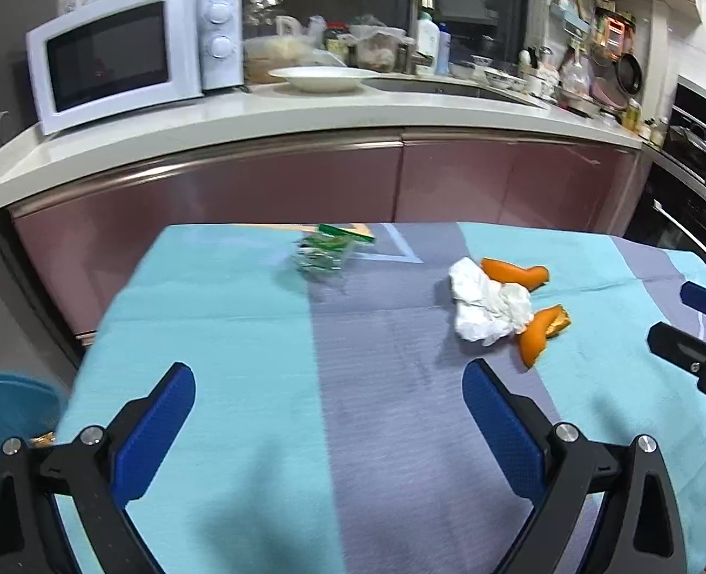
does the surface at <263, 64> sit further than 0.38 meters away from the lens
yes
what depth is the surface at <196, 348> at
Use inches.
8.8 inches
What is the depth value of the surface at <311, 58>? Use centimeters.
81.3 centimeters
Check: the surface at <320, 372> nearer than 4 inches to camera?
no
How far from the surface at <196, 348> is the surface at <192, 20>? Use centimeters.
54.8 centimeters
